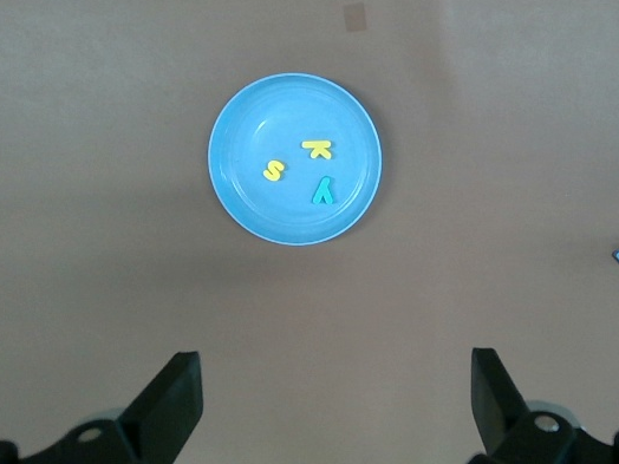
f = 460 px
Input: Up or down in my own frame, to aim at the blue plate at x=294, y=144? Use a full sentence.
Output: Pointing the TCP at the blue plate means moving it in the image up.
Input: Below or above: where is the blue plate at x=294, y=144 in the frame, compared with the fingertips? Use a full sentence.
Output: The blue plate at x=294, y=144 appears above the fingertips in the frame.
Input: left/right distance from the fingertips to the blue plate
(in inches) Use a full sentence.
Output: I need to move sideways to line up with the blue plate, and the move is 3.0 in to the left.
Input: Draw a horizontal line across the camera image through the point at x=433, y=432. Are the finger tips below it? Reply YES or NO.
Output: NO.
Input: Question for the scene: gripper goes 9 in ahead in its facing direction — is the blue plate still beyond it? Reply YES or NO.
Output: YES.
